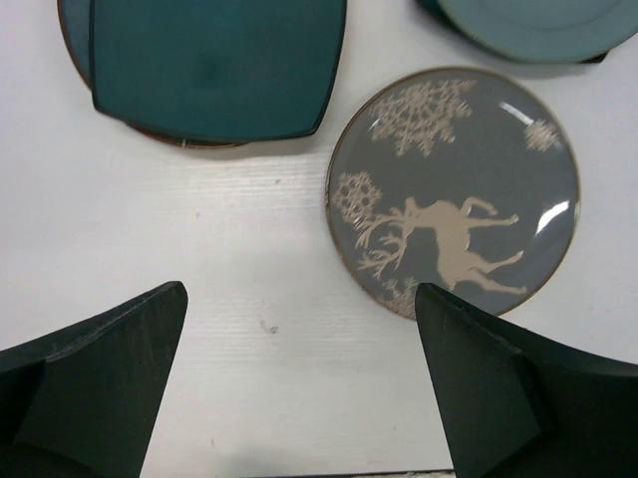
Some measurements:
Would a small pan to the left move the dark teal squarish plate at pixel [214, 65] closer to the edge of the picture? no
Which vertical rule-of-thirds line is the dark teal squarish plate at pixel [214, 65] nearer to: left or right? left
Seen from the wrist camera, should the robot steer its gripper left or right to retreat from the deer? left
